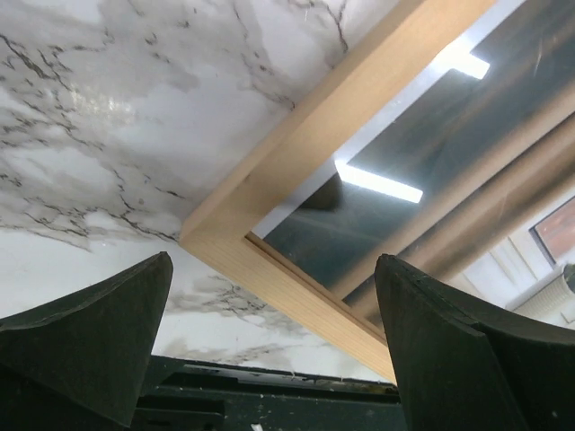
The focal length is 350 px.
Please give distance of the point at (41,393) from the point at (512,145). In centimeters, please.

20.7 centimeters

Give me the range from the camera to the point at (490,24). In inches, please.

5.7 inches

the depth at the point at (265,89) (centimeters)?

15.0 centimeters

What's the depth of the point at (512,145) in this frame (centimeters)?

17.6 centimeters

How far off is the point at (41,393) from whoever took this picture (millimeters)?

68 millimeters

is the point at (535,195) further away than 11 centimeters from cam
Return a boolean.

true

